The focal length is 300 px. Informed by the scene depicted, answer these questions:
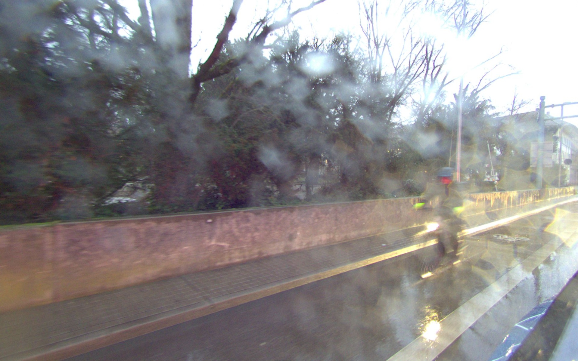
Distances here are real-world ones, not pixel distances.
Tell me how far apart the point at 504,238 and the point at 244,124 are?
7.18 metres

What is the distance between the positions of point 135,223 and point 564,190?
109 ft

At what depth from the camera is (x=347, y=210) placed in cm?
640

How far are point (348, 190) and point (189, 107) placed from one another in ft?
16.1

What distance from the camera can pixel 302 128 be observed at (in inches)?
325

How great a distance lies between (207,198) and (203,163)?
0.79 metres

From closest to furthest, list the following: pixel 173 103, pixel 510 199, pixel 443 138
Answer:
pixel 173 103 → pixel 510 199 → pixel 443 138

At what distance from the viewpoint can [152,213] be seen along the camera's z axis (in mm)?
5580

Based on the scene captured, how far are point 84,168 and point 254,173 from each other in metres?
3.28

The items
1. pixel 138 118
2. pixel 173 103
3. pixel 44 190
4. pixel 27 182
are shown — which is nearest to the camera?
pixel 27 182

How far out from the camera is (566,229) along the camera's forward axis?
8.95m

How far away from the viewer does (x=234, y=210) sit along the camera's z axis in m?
6.42

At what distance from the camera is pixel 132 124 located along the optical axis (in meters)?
5.92

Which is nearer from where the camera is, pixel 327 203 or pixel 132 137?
pixel 132 137

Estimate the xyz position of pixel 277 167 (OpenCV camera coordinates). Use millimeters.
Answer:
(-162, -200, 6566)

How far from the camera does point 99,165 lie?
19.0ft

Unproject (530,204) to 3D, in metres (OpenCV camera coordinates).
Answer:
(13.12, 1.41, 15.98)

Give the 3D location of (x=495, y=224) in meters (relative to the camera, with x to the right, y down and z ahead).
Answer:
(6.91, 1.50, 9.83)

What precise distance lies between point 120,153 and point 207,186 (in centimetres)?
202

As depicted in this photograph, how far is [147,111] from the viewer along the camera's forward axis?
6.27 meters

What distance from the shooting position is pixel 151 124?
6552 millimetres

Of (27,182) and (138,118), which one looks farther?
(138,118)

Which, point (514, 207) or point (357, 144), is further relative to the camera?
point (514, 207)
